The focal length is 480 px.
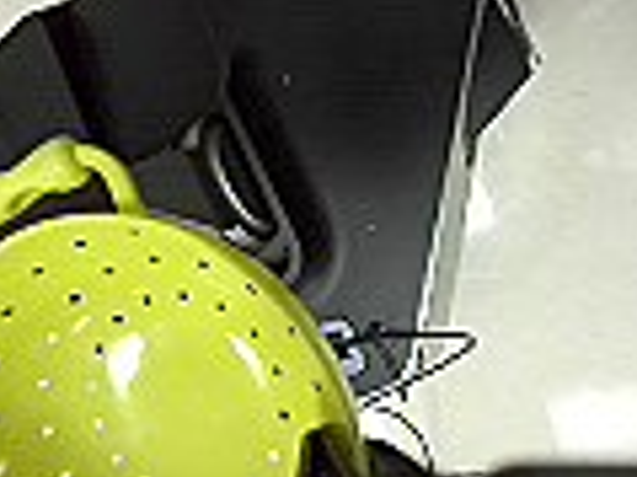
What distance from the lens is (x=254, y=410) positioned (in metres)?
0.16

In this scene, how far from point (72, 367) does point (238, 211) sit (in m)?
0.24

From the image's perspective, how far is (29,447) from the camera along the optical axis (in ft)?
0.48

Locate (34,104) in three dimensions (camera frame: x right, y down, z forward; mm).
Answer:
(-346, -164, 557)

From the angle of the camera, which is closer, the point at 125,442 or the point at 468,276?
the point at 125,442

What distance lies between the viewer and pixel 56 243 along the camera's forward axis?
0.453 ft

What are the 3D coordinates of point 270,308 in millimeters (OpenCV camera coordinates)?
(-15, 22, 151)

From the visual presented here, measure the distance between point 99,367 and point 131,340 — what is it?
0.046 feet

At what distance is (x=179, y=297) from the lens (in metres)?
0.15

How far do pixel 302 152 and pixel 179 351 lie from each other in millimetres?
303

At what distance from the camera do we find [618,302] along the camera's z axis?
70.9 cm

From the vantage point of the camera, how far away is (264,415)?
157mm

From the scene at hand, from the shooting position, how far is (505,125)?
68.5 cm

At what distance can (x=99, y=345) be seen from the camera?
0.512 ft

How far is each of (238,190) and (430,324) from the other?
0.21 m

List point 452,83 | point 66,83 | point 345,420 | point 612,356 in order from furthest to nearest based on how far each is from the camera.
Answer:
point 612,356 → point 66,83 → point 452,83 → point 345,420

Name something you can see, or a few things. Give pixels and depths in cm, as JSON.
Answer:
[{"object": "yellow-green colander", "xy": [125, 372], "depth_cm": 15.8}]

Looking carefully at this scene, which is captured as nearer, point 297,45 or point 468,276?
point 297,45
